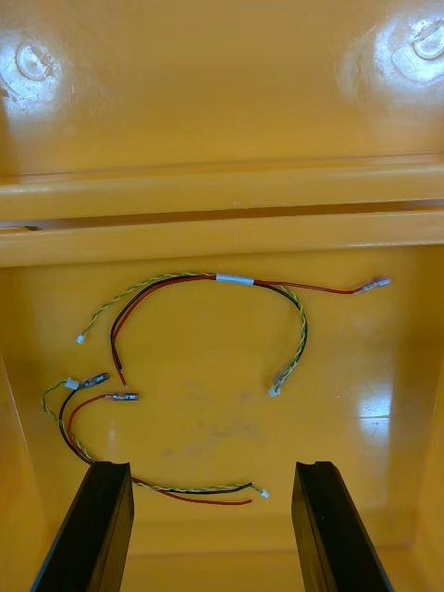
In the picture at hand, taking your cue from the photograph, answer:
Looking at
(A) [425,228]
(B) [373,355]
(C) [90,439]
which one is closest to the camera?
(A) [425,228]

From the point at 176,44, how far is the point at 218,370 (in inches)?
7.54

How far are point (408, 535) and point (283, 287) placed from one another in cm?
24.4

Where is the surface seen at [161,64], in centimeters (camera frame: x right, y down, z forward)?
(-2.8, -12.1, 18.9)

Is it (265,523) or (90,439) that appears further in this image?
(265,523)

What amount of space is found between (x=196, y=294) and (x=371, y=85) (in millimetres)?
151

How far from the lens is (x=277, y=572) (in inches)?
11.62

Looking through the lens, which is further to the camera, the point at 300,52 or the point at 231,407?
the point at 231,407

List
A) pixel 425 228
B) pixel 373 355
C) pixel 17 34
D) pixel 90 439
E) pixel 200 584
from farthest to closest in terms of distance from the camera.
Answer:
1. pixel 200 584
2. pixel 90 439
3. pixel 373 355
4. pixel 17 34
5. pixel 425 228

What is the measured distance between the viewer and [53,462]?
0.27 meters

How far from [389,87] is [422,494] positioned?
289 millimetres

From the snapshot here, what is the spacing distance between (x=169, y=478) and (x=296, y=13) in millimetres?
308

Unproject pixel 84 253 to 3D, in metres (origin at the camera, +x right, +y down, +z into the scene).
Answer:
(-0.056, -0.018, 0.156)

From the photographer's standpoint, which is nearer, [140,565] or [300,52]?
[300,52]

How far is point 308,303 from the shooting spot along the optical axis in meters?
0.23

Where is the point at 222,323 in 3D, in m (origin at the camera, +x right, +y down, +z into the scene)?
(0.005, 0.018, 0.236)

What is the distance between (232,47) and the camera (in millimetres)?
187

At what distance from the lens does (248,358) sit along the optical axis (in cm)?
24.5

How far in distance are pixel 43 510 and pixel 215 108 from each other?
32.0cm

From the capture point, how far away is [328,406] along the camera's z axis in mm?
258

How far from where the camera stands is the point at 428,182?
0.15 metres

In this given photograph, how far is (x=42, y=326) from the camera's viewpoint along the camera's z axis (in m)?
0.24

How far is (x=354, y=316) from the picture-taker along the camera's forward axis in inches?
9.28
